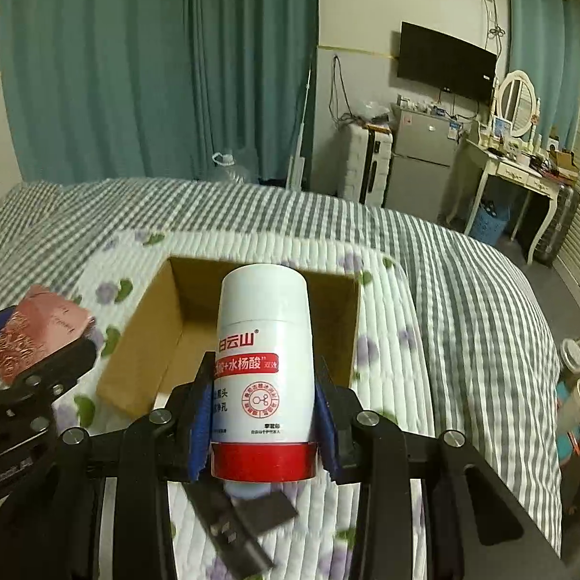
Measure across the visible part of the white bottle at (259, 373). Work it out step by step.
True span ≈ 3.3 cm
Edges: (214, 373), (314, 374)
Span in pixels = √((314 − 214)² + (374 − 373)²) = 100 px
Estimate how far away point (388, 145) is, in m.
1.513
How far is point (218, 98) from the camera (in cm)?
194.2
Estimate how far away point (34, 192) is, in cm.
70.8
